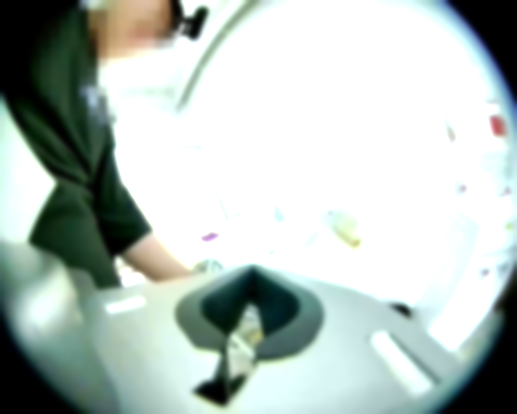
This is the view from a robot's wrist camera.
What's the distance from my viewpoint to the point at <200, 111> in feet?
4.0 feet or so.

